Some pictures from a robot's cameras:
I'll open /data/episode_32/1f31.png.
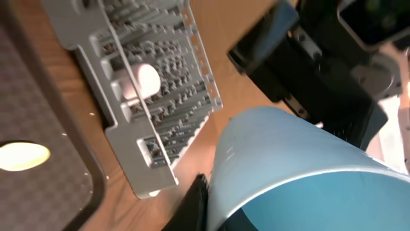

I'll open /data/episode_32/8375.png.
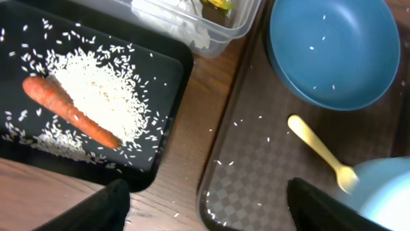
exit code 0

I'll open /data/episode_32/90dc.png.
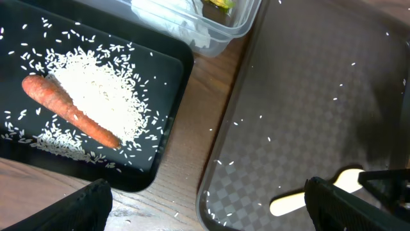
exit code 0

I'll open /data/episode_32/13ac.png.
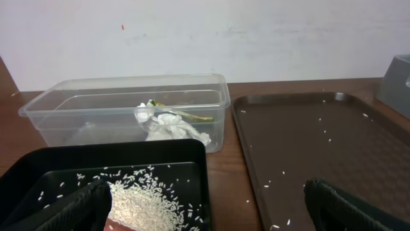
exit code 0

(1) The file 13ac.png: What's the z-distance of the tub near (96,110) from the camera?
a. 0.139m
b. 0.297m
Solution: b
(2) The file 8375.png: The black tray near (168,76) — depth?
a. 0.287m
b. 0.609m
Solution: a
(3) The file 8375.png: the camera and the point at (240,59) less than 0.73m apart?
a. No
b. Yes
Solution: b
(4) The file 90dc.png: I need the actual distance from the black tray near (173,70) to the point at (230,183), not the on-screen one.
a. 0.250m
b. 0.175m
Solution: b
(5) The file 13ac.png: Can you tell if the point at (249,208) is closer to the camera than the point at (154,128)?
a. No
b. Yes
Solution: b
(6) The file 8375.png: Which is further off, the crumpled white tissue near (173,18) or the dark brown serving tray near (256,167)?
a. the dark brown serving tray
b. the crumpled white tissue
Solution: a
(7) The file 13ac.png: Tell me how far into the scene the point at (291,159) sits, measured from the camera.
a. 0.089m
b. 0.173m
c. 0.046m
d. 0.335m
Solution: d
